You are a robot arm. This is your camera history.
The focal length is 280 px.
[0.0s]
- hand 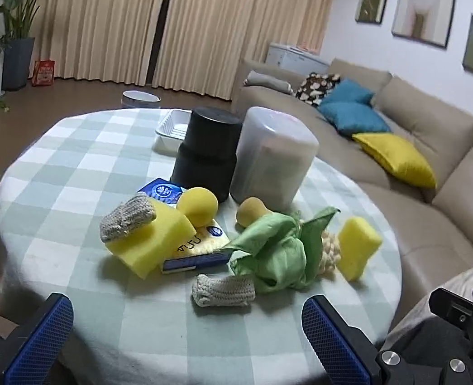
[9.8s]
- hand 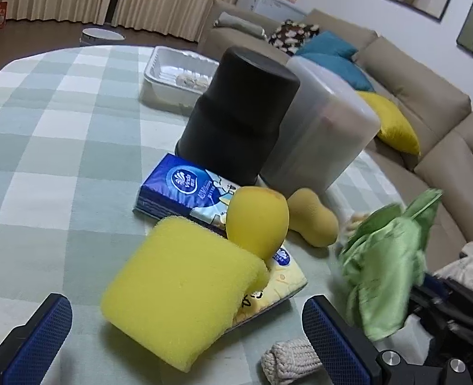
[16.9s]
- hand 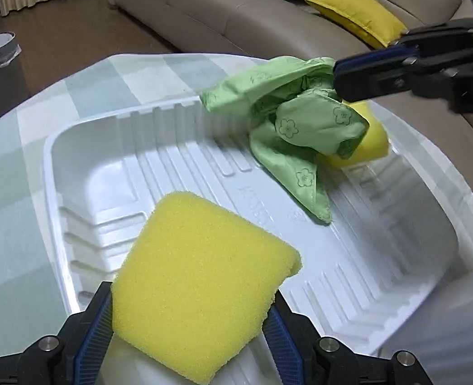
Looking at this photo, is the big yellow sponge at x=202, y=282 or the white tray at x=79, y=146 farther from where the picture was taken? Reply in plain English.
My answer is the white tray.

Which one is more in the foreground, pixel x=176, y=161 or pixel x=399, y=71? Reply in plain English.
That's pixel x=399, y=71.

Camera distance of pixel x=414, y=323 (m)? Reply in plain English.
0.165m or so.

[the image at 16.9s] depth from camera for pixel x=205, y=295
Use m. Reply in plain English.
0.095m from the camera.

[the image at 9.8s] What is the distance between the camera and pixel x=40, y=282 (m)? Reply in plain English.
The camera is 0.123m from pixel x=40, y=282.

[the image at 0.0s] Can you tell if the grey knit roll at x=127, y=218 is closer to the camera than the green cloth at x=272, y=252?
yes

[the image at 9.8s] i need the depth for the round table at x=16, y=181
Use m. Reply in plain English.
0.161m, roughly.

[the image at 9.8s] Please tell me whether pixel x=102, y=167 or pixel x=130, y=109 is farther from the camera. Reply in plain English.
Pixel x=130, y=109.

